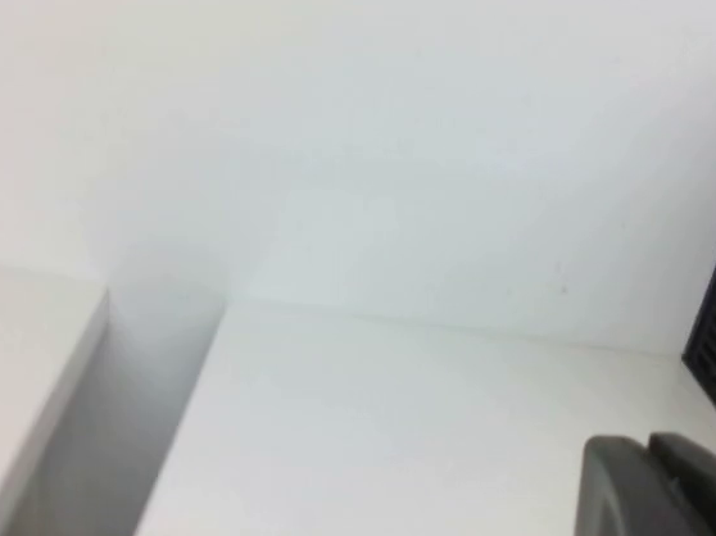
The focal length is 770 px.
Input: Need depth of the spot at [358, 254] from the camera. I need it in mm.
Output: 612 mm.
Input: distance from camera to the spot at [39, 19] (mm)?
Output: 531 mm.
Input: Of the spot at [534, 505] and the spot at [330, 201], which sits deeper in the scene?
Output: The spot at [330, 201].
Input: How far away from the viewer does the spot at [486, 218] sit (mm)?
Output: 600 mm.
Input: Camera distance of the spot at [453, 350] (mm)?
Output: 628 mm.
